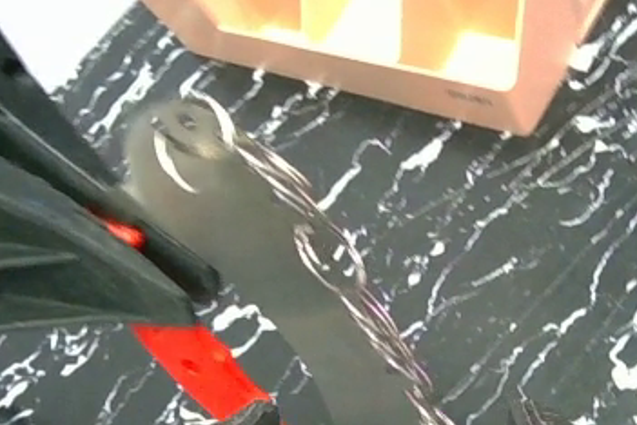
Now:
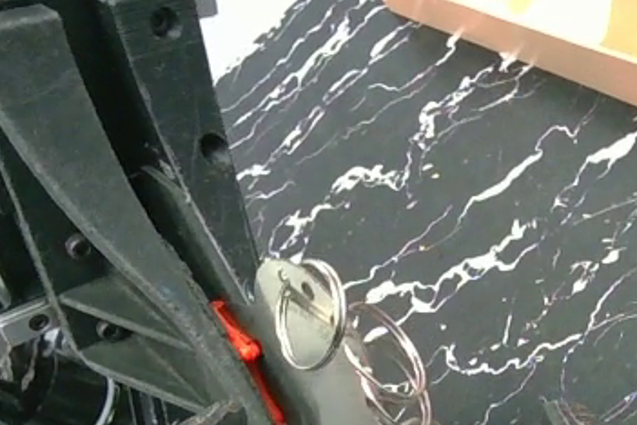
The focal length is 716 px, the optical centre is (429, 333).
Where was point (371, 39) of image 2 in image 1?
[176, 81]
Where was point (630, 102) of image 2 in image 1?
[431, 111]
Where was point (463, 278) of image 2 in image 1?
hidden
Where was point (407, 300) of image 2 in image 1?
[254, 321]
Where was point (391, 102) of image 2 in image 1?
hidden
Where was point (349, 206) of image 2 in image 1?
hidden
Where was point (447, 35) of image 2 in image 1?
[252, 70]
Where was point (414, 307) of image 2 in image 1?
[263, 326]
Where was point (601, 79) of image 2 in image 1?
[402, 93]
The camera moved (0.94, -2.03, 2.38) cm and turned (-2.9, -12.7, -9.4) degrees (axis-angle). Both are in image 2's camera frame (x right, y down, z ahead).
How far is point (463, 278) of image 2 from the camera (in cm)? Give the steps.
Same point in image 1: hidden, so can't triangulate
Depth by eye ≈ 41.7 cm
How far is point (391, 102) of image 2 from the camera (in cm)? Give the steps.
Same point in image 1: hidden, so can't triangulate
Depth by eye ≈ 51.9 cm
